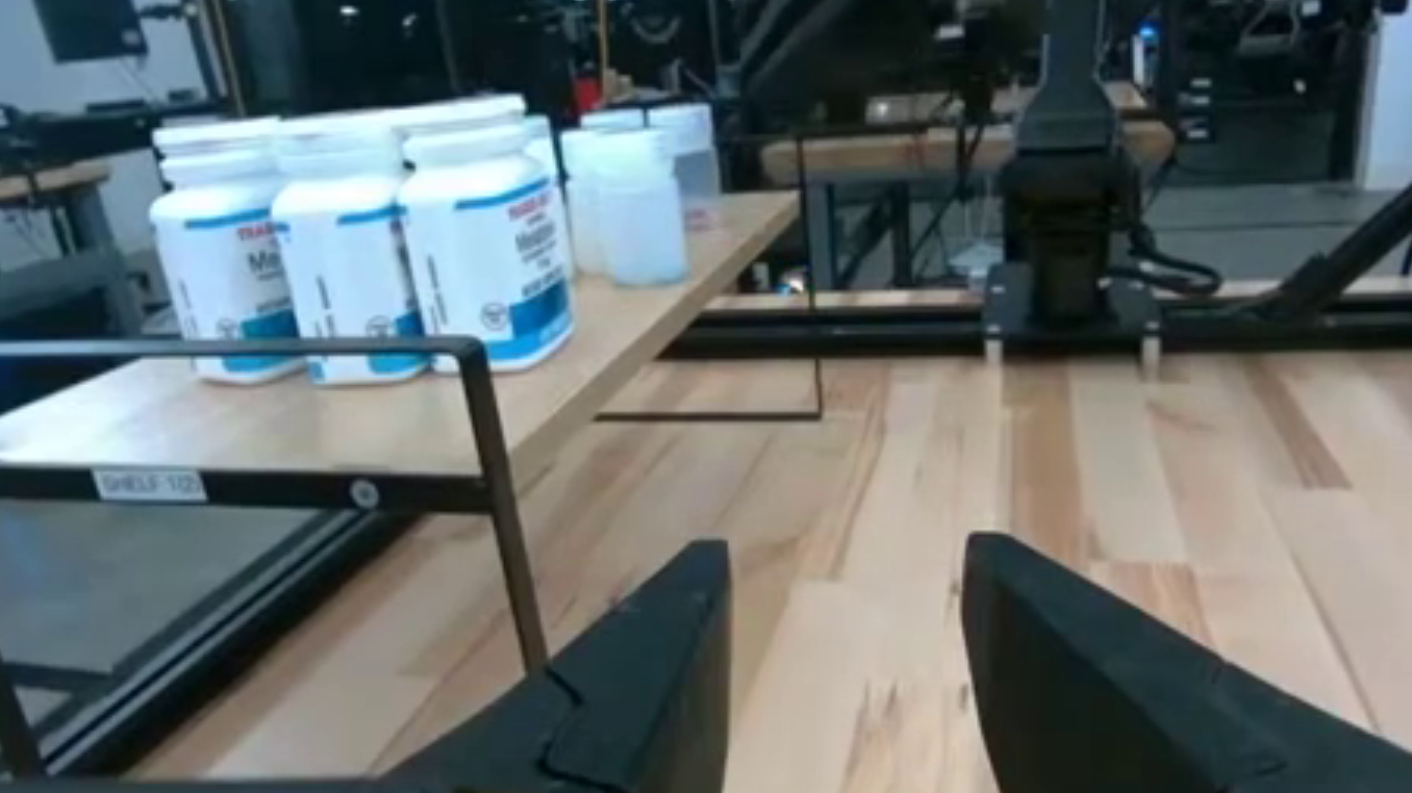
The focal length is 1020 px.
Prompt: Actual length of the white bottle at pixel (495, 276), please.
a. 13.8 cm
b. 7.3 cm
Response: b

